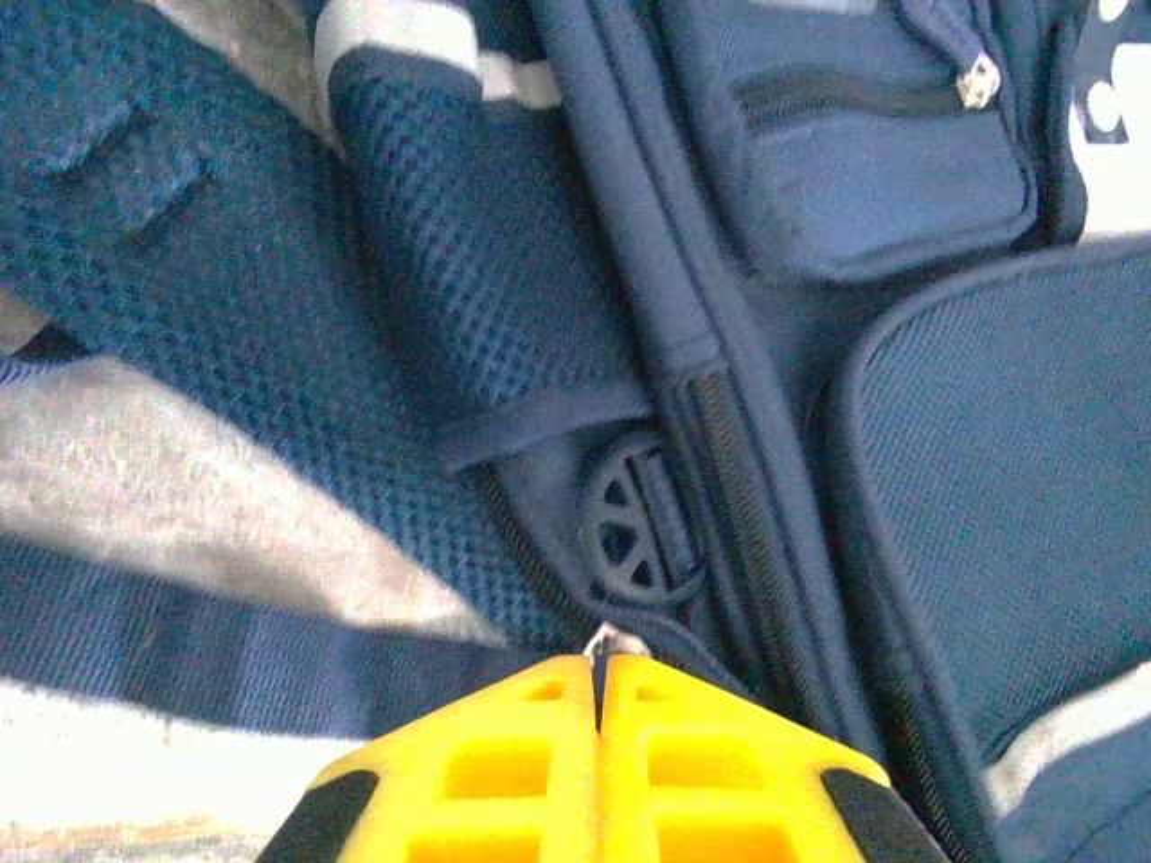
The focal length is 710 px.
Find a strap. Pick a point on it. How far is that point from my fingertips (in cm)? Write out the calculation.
Where the fingertips would meet: pixel (594, 697), depth ≈ 9.3 cm
Strap: pixel (98, 630), depth ≈ 13.4 cm
Forward = object depth − fingertip depth = 13.4 − 9.3 = 4.1 cm
Right of the fingertips ≈ -9.5 cm
Down from the fingertips ≈ 0.3 cm
Total distance = √(forward² + right² + down²) = √(4.1² + (-9.5)² + 0.3²) = 10.4 cm
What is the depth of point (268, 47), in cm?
15.1
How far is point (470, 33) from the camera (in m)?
0.128
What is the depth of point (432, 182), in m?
0.120
